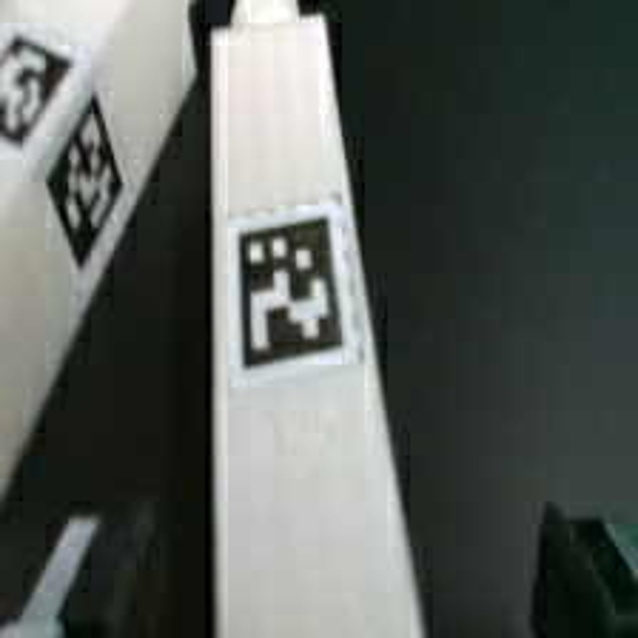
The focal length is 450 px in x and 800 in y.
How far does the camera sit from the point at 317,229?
0.097 m

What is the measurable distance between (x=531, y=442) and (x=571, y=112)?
0.262 feet

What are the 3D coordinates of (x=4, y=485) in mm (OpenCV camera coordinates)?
(-75, 23, 106)

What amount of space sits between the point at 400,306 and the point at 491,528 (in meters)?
0.040

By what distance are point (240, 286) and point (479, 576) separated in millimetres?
64

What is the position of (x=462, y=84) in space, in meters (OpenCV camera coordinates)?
(0.049, -0.046, 0.160)

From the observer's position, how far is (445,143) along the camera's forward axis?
0.150 meters

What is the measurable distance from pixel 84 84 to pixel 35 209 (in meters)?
0.022

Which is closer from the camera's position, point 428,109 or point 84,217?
point 84,217

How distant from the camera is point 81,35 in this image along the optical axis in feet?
0.393

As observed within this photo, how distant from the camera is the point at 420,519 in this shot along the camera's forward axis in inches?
4.15

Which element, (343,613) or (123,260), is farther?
(123,260)

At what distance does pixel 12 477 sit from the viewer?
107 mm

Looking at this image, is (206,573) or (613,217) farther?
(613,217)

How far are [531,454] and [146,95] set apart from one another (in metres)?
0.122

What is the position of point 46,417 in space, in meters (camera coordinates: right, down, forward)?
(-0.069, 0.014, 0.112)

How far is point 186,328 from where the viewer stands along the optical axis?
12.2 cm

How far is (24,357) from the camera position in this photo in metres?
0.109

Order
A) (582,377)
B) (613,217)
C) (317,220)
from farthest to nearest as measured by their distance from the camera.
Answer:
(613,217) → (582,377) → (317,220)

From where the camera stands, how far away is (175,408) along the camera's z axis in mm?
114

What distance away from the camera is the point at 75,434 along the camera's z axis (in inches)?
4.36

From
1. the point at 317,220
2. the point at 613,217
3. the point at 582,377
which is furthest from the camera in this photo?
the point at 613,217

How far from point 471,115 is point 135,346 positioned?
115 mm
